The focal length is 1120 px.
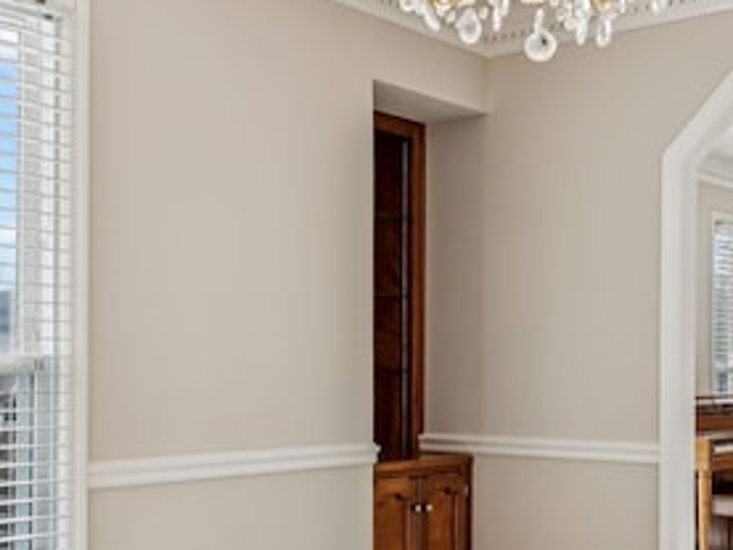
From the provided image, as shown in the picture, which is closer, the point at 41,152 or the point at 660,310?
the point at 41,152

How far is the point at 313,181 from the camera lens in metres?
3.78

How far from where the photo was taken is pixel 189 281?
3333 millimetres

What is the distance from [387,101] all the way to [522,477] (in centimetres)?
153

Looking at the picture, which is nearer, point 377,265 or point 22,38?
point 22,38

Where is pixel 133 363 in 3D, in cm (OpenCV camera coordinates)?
(-65, 25, 316)

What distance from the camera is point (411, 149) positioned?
182 inches

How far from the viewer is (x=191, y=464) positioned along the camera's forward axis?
129 inches

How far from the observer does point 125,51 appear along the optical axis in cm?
321

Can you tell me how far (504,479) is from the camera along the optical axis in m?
4.31

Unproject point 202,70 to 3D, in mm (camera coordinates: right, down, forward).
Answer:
(-487, -608, 3421)

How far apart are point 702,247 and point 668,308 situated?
11.6 feet

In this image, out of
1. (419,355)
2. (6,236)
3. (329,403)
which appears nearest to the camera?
(6,236)

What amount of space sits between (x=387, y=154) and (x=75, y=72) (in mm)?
1819

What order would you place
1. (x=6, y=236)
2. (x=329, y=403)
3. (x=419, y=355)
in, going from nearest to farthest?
(x=6, y=236)
(x=329, y=403)
(x=419, y=355)

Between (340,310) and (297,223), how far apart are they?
35 centimetres

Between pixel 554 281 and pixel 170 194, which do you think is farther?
pixel 554 281

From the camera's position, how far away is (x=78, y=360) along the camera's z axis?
9.82 feet

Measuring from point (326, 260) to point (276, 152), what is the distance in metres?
0.41

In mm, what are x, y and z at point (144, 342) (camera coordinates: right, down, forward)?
(-626, 193, 3191)

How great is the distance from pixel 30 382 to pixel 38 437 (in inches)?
5.8

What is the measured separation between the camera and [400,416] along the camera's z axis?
4560mm

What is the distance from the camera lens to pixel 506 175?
14.4 ft
